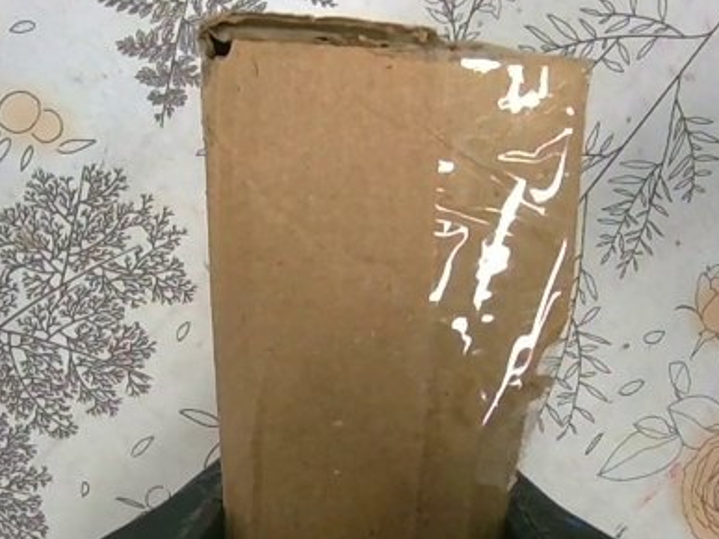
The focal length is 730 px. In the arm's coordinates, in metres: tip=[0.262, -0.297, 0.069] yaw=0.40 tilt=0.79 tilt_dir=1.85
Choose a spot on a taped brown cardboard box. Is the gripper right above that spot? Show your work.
Taped brown cardboard box: pixel (396, 166)
Going straight down, the gripper lands at: (365, 460)
Error right in the image ≈ -0.001 m
Error up in the image ≈ 0.051 m
Image right, in the arm's axes = (cos(yaw), sin(yaw)) = (cos(0.40), sin(0.40)) = (0.921, 0.389)
Image up, in the arm's axes = (-sin(yaw), cos(yaw)) = (-0.389, 0.921)
Move = error right * image right + error up * image up = -0.001 * (0.921, 0.389) + 0.051 * (-0.389, 0.921) = (-0.021, 0.047) m
New position = tip + move = (0.262, -0.297) + (-0.021, 0.047) = (0.241, -0.250) m
Distance to move = sqrt((-0.021)^2 + 0.047^2) = 0.051 m
Lined up (within 0.02 m)? 0.051 >= 0.02, so no
